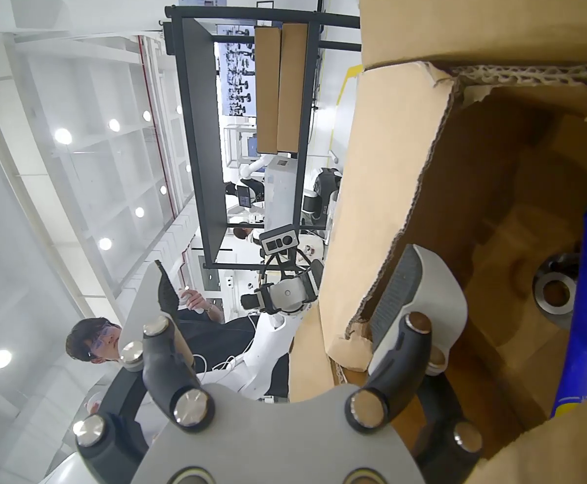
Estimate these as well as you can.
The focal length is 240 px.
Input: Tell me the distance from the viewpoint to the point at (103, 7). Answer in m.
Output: Approximately 2.498 m
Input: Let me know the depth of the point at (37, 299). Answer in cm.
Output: Approximately 313.9 cm
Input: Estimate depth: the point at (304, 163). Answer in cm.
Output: Approximately 67.2 cm
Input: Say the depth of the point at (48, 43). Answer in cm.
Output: Approximately 283.0 cm
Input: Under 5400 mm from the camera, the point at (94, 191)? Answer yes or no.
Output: Yes
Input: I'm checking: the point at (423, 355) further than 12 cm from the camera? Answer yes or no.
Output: No
